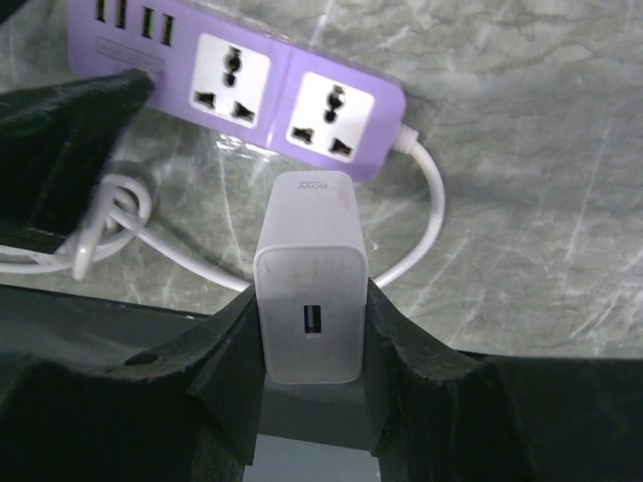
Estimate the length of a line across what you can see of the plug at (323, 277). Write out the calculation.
Actual span ≈ 3.1 cm
Opposite edges: (254, 277), (367, 277)
Span in pixels = 367 - 254 = 113 px
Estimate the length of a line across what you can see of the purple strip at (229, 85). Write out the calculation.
Actual span ≈ 4.9 cm
Opposite edges: (214, 128), (252, 28)
Span in pixels = √((252 - 214)² + (128 - 28)²) = 107 px
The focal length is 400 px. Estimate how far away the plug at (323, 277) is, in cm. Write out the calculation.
Depth = focal length · actual span / span in pixels = 400 · 3.1 / 113 = 11.0 cm
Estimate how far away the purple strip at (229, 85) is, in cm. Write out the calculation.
Depth = focal length · actual span / span in pixels = 400 · 4.9 / 107 = 18.3 cm
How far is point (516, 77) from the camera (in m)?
0.192
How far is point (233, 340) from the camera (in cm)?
8.9
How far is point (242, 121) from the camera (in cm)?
18.9
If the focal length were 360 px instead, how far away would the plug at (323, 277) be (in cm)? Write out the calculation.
Depth = focal length · actual span / span in pixels = 360 · 3.1 / 113 = 9.9 cm
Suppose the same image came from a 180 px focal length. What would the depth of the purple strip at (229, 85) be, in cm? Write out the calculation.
Depth = focal length · actual span / span in pixels = 180 · 4.9 / 107 = 8.2 cm
